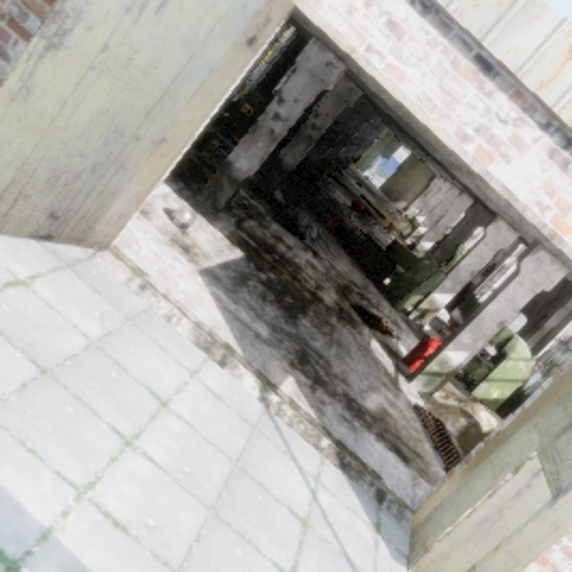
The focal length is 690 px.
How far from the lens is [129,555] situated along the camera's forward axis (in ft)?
17.1

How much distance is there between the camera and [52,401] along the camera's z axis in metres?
6.08

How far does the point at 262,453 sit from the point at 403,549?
2300mm

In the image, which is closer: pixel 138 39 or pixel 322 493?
pixel 138 39

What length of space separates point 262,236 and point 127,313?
7.68m

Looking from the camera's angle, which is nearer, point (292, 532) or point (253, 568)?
point (253, 568)

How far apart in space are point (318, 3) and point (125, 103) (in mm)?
2605

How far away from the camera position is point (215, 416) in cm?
786

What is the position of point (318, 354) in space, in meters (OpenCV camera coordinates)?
(0.58, 1.23, 11.89)

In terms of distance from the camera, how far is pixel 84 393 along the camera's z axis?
651cm

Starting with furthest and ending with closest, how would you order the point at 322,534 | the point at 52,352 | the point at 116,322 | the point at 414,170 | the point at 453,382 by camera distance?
1. the point at 414,170
2. the point at 453,382
3. the point at 116,322
4. the point at 322,534
5. the point at 52,352

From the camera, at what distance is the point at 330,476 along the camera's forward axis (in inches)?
342

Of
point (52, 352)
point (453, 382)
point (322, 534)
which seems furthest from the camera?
point (453, 382)

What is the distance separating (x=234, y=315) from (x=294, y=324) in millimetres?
1993

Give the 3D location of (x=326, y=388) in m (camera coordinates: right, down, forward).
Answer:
(0.67, 1.67, 10.83)

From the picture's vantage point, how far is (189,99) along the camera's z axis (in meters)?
8.17

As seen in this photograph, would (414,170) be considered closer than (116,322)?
No

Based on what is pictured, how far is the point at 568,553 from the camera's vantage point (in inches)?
354

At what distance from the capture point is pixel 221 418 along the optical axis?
7927 millimetres

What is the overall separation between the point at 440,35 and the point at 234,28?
2.37 meters

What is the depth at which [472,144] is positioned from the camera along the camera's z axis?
8237 mm

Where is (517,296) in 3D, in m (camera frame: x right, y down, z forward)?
(4.74, 0.25, 13.83)

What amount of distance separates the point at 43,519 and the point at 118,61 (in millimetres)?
4419
